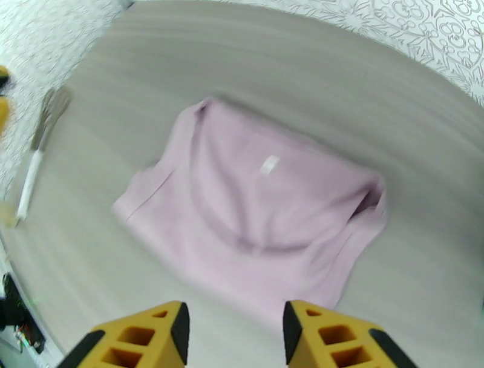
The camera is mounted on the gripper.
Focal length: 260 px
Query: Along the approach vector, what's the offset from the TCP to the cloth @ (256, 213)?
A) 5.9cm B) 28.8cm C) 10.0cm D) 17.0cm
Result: D)
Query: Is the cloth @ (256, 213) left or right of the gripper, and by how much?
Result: Right: 1.5cm.
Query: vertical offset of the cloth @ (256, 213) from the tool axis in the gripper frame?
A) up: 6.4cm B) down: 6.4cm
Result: B)
